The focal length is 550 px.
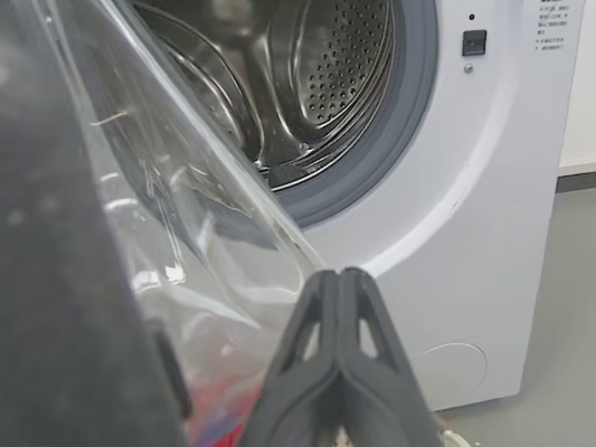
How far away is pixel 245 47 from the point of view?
832 mm

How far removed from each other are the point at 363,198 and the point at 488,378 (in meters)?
0.305

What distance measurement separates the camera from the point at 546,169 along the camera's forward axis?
1.735 ft

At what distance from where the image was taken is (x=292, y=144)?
0.916 metres

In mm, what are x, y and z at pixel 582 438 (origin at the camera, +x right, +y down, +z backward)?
(359, 275, -649)

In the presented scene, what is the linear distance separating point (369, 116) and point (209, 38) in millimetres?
371

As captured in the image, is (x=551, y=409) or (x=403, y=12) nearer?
(x=403, y=12)

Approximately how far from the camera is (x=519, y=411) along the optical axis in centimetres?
70.0

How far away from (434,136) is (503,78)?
0.271 feet

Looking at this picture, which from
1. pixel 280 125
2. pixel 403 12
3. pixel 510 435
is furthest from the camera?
pixel 280 125

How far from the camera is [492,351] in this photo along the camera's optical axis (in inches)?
25.33

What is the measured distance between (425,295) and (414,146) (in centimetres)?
16.6

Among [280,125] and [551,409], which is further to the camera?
[280,125]

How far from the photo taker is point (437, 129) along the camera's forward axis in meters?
0.519

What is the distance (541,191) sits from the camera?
54.1cm

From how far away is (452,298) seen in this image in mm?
594

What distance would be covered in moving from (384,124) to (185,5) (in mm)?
418

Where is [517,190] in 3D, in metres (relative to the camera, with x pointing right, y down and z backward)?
(0.221, -0.034, -0.539)

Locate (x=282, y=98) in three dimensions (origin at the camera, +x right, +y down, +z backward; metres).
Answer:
(-0.024, -0.195, -0.881)

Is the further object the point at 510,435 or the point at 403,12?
the point at 510,435

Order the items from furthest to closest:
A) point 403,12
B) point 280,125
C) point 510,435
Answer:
point 280,125 → point 510,435 → point 403,12

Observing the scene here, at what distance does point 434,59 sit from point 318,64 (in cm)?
40.5

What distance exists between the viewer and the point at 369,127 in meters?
0.539
